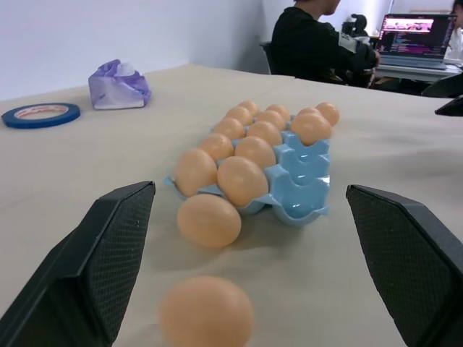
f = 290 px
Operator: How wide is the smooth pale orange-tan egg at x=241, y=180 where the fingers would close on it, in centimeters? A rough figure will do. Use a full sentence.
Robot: The smooth pale orange-tan egg at x=241, y=180 is approximately 4 cm in width.
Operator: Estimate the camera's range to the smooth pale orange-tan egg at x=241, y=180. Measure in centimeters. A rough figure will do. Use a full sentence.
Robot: The smooth pale orange-tan egg at x=241, y=180 appears at a camera distance of 23 cm.
